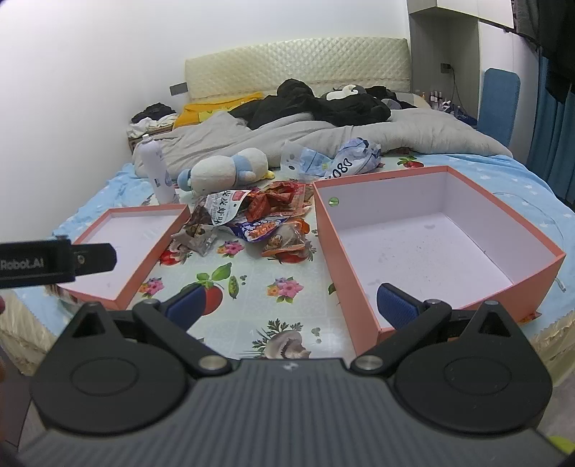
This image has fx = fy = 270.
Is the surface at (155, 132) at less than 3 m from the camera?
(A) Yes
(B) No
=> A
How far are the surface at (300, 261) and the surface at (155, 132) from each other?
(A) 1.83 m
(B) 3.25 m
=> A
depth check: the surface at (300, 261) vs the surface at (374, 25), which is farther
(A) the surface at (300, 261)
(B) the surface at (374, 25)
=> B
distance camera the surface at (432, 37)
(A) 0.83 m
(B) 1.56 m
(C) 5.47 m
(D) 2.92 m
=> B
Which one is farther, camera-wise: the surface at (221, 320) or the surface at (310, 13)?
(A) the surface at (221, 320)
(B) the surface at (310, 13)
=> B
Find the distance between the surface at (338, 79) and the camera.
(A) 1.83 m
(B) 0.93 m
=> A
